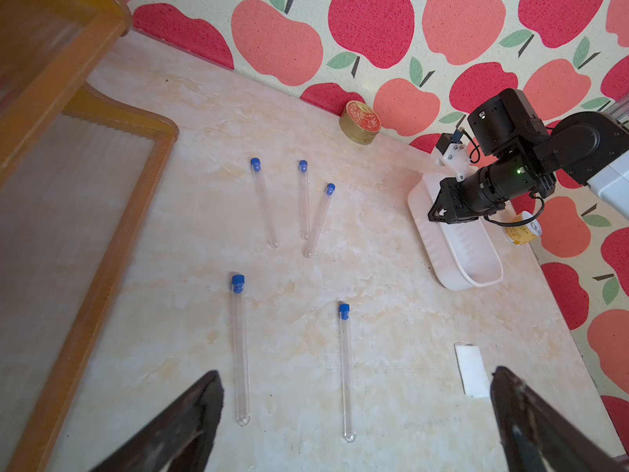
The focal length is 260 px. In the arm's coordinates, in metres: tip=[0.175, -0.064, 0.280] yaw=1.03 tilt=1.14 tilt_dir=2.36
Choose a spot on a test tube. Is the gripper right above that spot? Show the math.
Test tube: pixel (254, 161)
Where the gripper would land: (240, 412)
Error right in the picture ≈ -0.058 m, after correcting for the viewing angle (in raw pixels, the point is right of the landing spot)
Error up in the picture ≈ 0.340 m
Picture right, in the arm's axes = (cos(yaw), sin(yaw)) = (cos(1.03), sin(1.03)) = (0.515, 0.857)
Picture up, in the arm's axes = (-sin(yaw), cos(yaw)) = (-0.857, 0.515)
Move = error right × picture right + error up × picture up = -0.058 × (0.515, 0.857) + 0.340 × (-0.857, 0.515) = (-0.321, 0.125) m
Target = tip + move = (0.175, -0.064) + (-0.321, 0.125) = (-0.146, 0.061) m
Distance to move = √((-0.321)² + 0.125²) = 0.344 m
Lined up (within 0.02 m)? 0.344 ≥ 0.02, so no
